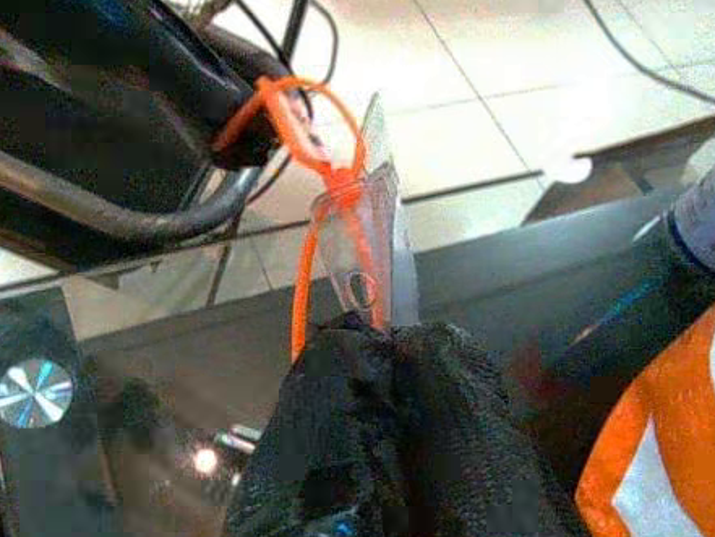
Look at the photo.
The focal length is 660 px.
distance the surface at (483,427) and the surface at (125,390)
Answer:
23.6 cm or so.
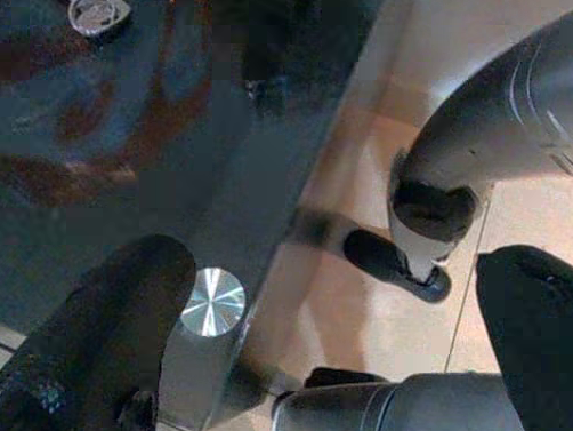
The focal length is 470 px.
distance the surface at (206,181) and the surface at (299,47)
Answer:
8.5 cm or so.
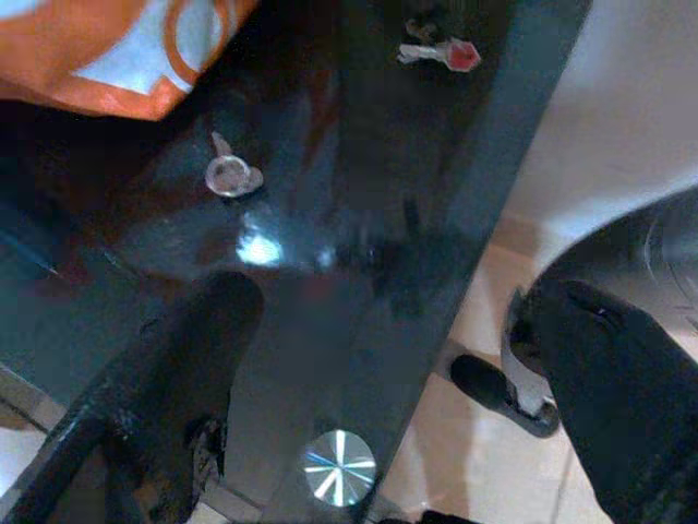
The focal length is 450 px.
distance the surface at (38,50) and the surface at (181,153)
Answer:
8.2 cm or so.
